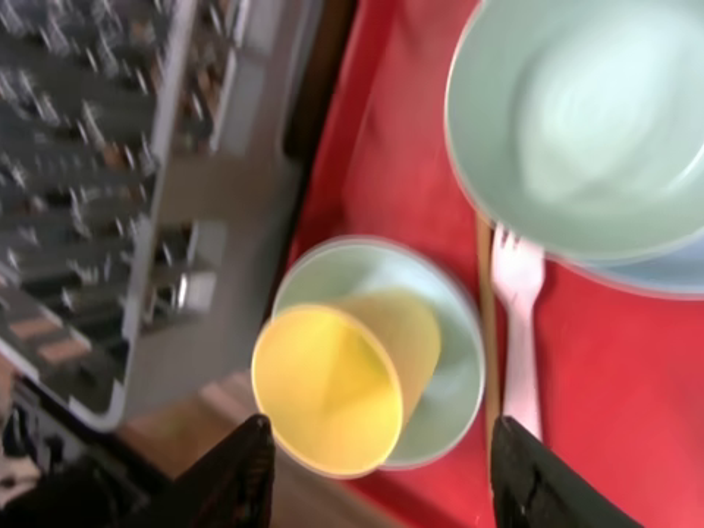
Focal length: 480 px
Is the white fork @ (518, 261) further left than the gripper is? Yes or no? No
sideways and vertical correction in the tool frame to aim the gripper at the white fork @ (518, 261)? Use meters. Right: 0.068 m, down: 0.027 m
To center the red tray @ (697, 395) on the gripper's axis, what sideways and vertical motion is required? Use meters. Right: 0.148 m, down: 0.077 m
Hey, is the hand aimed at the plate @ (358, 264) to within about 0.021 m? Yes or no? No
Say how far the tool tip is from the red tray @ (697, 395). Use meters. 0.197 m
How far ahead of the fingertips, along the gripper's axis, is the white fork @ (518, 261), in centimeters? 14.6 cm
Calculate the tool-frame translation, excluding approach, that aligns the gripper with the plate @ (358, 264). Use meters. Left: 0.012 m, down: 0.031 m
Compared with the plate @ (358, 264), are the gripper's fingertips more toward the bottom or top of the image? Bottom
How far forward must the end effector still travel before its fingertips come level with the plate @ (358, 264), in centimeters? 15.0 cm
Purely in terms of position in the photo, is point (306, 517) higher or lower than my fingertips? Lower
